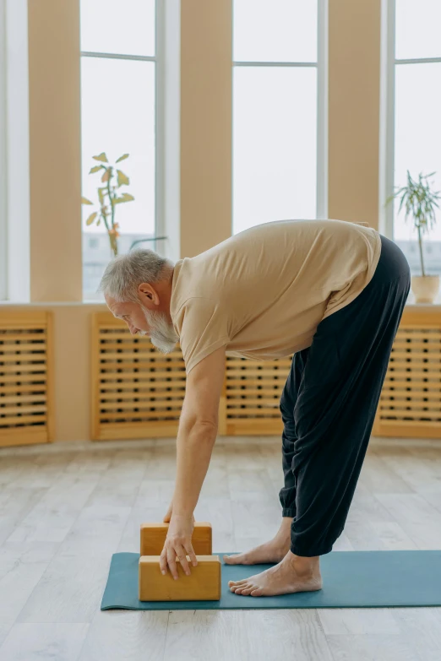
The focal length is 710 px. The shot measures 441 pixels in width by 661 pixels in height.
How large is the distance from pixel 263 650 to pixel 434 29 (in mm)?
4253

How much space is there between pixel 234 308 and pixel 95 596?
0.94 m

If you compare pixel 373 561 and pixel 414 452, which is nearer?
pixel 373 561

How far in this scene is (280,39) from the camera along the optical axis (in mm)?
4680

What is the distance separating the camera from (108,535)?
2605 millimetres

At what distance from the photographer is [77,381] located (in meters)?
4.15

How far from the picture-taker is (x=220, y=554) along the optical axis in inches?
94.0

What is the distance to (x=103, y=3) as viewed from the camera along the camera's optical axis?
178 inches

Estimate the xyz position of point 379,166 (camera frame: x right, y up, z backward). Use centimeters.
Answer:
(98, 101, -439)

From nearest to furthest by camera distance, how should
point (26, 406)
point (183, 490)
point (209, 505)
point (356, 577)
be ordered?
point (183, 490) → point (356, 577) → point (209, 505) → point (26, 406)

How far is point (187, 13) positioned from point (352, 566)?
3359mm

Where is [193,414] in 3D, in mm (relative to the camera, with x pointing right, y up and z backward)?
(-70, -212, -1812)

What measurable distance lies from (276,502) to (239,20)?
10.4 ft

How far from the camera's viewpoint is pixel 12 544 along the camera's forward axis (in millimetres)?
2516

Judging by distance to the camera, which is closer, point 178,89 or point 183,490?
point 183,490

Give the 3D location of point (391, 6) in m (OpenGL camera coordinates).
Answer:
(1.10, 2.09, -4.59)

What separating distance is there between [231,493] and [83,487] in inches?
27.4

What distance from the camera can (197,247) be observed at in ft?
14.2

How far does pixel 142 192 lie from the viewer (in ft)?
15.3

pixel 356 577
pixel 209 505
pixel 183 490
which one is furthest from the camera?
pixel 209 505

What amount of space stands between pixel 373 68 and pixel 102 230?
1.94m

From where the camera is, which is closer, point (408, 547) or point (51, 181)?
point (408, 547)

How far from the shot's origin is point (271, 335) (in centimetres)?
196
